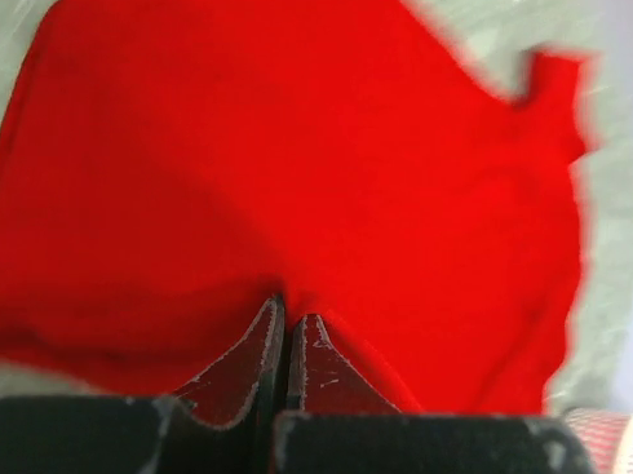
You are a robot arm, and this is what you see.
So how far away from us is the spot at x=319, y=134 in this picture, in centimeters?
30.5 cm

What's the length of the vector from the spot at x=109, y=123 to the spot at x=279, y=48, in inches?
4.2 in

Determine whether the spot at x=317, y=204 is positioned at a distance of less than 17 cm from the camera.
Nope

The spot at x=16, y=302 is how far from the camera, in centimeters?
19.9 cm

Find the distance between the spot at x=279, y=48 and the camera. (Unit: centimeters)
27.9 cm

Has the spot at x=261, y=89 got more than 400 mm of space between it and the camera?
Nope

